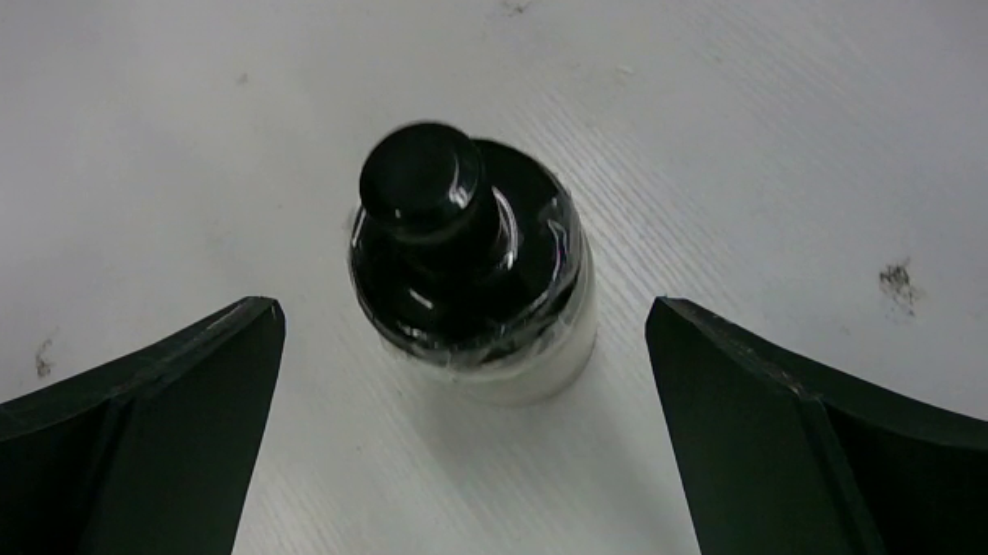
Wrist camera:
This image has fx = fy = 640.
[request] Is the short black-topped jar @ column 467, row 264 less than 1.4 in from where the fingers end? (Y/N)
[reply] Y
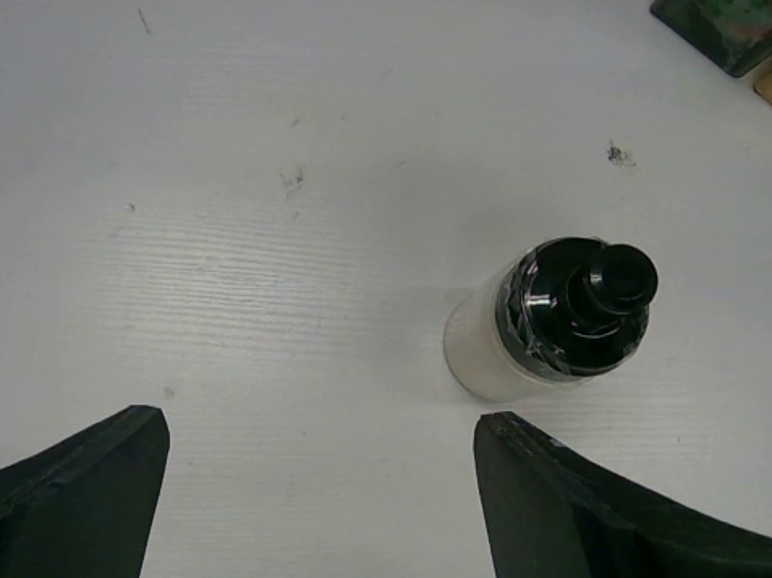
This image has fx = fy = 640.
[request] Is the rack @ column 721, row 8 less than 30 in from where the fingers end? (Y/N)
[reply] Y
